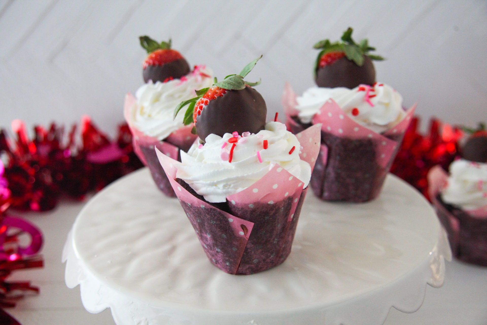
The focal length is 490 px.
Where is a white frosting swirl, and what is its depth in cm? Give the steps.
Position in the image: (243, 162)
Edge pixels: (176, 175), (299, 148)
Size in the image = sqrt((299 - 176)^2 + (175 - 148)^2) = 126 px
Physical size ≈ 6.4 cm
Distance from the camera = focal length * physical size / size in the image = 490 * 6.4 / 126 = 24.9 cm
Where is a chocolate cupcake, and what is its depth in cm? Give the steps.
Position in the image: (242, 179)
Edge pixels: (233, 75), (251, 272)
Size in the image = sqrt((251 - 233)^2 + (272 - 75)^2) = 198 px
Physical size ≈ 10.3 cm
Distance from the camera = focal length * physical size / size in the image = 490 * 10.3 / 198 = 25.5 cm
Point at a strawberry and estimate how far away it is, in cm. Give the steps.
Position in the image: (227, 107)
Edge pixels: (174, 116), (263, 98)
Size in the image = sqrt((263 - 174)^2 + (116 - 98)^2) = 91 px
Physical size ≈ 4.7 cm
Distance from the camera = focal length * physical size / size in the image = 490 * 4.7 / 91 = 25.3 cm
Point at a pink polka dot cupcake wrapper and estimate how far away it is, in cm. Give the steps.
Position in the image: (254, 217)
Edge pixels: (199, 240), (318, 151)
Size in the image = sqrt((318 - 199)^2 + (240 - 151)^2) = 149 px
Physical size ≈ 7.8 cm
Distance from the camera = focal length * physical size / size in the image = 490 * 7.8 / 149 = 25.7 cm
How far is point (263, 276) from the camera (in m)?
0.27
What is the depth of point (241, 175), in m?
0.24
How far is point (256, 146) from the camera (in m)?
0.25
